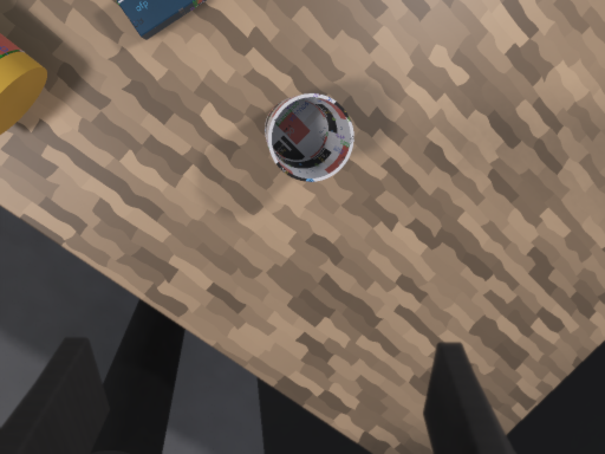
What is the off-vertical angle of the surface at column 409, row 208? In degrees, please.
90
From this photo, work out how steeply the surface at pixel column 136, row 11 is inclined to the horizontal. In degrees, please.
0
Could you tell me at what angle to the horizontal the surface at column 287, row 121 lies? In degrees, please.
0
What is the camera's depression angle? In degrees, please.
71
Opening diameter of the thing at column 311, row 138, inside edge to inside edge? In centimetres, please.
6
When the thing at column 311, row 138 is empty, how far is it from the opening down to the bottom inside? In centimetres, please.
7
